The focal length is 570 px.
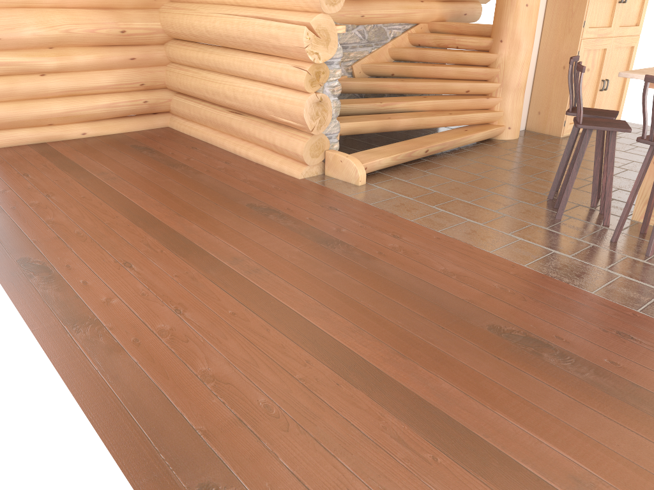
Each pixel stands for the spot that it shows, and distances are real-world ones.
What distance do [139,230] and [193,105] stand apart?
135 inches

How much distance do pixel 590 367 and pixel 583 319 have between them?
52cm

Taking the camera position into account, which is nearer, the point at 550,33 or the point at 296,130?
the point at 296,130

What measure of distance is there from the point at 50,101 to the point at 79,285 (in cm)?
425

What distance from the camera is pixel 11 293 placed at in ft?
11.9

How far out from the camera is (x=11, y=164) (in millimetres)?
6199

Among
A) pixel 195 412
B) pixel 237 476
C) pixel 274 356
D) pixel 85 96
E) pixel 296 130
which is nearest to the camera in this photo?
pixel 237 476

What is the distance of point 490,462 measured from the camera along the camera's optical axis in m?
2.41

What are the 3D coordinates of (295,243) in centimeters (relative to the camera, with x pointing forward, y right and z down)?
(446, -25, -1)

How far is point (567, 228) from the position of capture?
4.89m

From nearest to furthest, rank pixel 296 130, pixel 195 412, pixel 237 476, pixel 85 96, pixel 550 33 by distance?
pixel 237 476, pixel 195 412, pixel 296 130, pixel 85 96, pixel 550 33

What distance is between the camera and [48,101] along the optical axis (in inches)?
276

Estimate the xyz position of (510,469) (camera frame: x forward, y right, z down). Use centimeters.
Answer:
(239, 77, 95)

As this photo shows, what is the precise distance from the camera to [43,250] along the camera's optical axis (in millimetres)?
4232

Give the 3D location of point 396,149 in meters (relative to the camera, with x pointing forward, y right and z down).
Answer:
(6.42, 0.79, -1.08)

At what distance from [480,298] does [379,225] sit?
1354mm

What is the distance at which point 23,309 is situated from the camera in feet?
11.4

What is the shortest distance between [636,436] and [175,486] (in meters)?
2.04

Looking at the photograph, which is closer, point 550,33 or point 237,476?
point 237,476

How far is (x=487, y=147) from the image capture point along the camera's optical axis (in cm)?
740

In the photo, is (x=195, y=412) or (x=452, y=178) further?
(x=452, y=178)

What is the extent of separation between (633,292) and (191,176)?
4239mm

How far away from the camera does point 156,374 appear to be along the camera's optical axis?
2.91 meters
